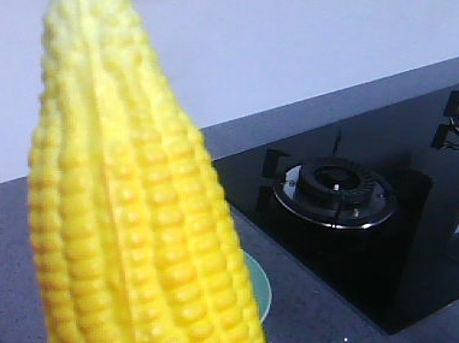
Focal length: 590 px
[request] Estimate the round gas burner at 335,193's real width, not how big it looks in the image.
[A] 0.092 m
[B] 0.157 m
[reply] [B] 0.157 m
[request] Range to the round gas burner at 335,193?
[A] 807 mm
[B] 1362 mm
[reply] [A] 807 mm
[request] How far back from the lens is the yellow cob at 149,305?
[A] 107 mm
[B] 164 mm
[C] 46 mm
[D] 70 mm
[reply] [A] 107 mm
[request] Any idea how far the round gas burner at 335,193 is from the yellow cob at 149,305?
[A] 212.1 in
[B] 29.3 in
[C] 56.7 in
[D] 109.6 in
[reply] [B] 29.3 in
